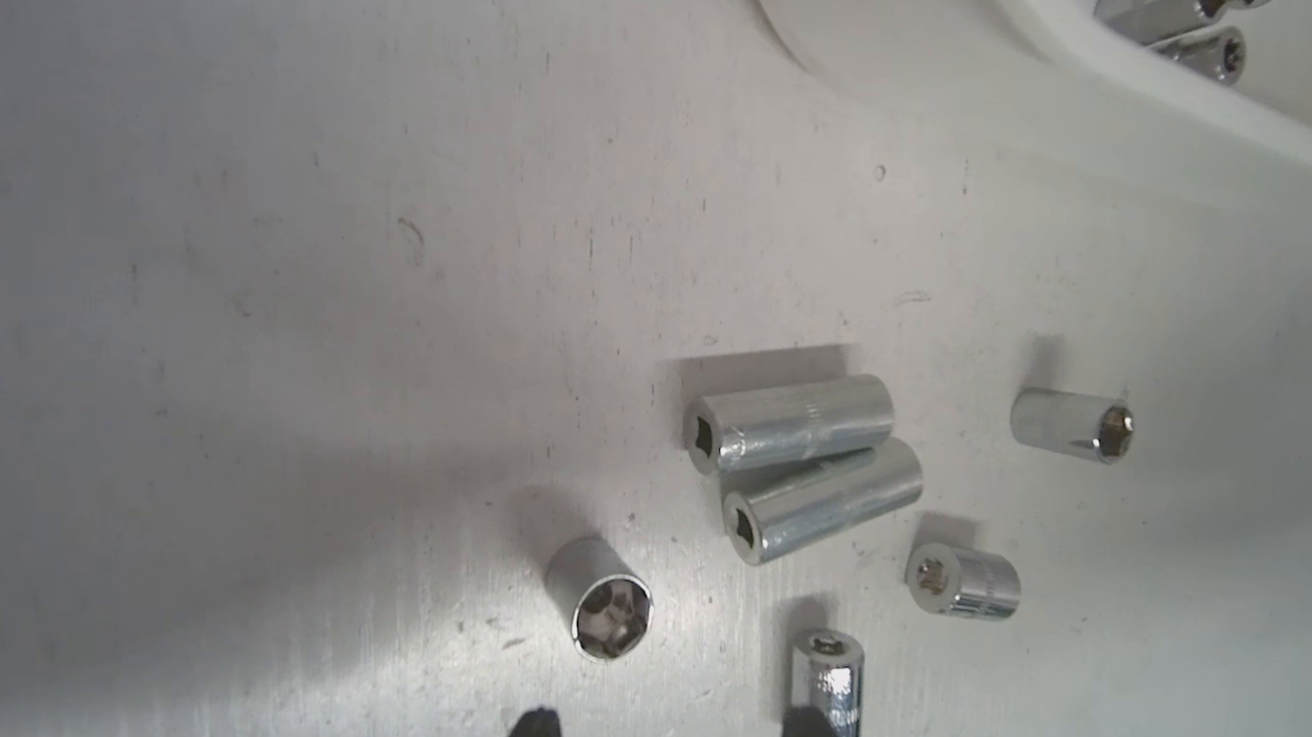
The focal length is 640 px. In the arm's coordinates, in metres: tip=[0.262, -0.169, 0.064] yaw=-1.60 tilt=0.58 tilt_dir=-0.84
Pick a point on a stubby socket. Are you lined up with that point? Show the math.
Stubby socket: pixel (606, 599)
Where the gripper would land: (546, 599)
Error right in the image ≈ 0.012 m
Error up in the image ≈ -0.001 m
Image right, in the arm's axes = (cos(yaw), sin(yaw)) = (cos(-1.60), sin(-1.60)) = (-0.029, -1.000)
Image up, in the arm's axes = (-sin(yaw), cos(yaw)) = (1.000, -0.029)
Move = error right × image right + error up × image up = 0.012 × (-0.029, -1.000) + (-0.001) × (1.000, -0.029) = (-0.001, -0.012) m
Target = tip + move = (0.262, -0.169) + (-0.001, -0.012) = (0.261, -0.181) m
Length of the move = √((-0.001)² + (-0.012)²) = 0.012 m
Lined up (within 0.02 m)? 0.012 < 0.02, so yes
